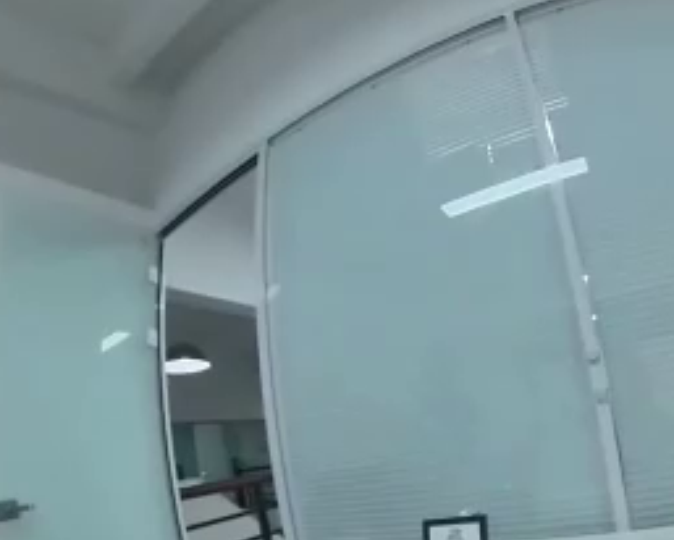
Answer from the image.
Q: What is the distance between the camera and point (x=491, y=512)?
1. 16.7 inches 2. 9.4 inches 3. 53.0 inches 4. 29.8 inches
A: 4.
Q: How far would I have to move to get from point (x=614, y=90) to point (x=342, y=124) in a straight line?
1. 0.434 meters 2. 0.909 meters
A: 2.
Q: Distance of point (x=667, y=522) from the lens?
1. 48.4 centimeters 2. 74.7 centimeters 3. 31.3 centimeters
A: 1.
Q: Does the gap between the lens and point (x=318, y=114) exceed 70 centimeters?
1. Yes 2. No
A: 1.
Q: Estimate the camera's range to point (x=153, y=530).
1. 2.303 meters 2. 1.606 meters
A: 2.
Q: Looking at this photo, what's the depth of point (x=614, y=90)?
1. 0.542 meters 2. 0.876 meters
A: 2.
